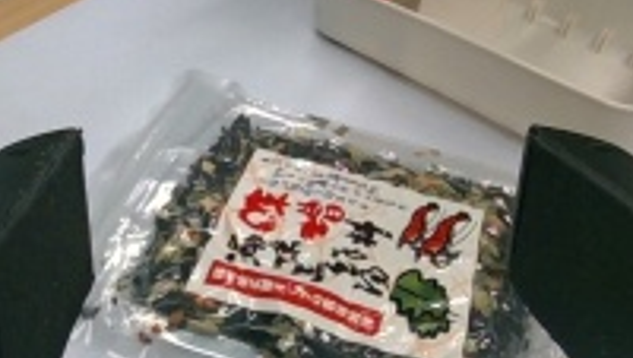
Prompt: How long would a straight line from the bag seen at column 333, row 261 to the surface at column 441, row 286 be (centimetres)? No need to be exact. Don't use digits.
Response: five centimetres

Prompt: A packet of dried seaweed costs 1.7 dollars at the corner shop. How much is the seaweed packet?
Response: 1.7 dollars

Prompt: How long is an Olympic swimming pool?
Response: 50 metres

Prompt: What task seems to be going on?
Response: Picking up a packaged food item

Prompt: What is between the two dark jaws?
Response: A clear bag with a label

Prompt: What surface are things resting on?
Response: They are on a plain, pale white surface.

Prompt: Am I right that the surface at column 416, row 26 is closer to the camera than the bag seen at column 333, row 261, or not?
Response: nope

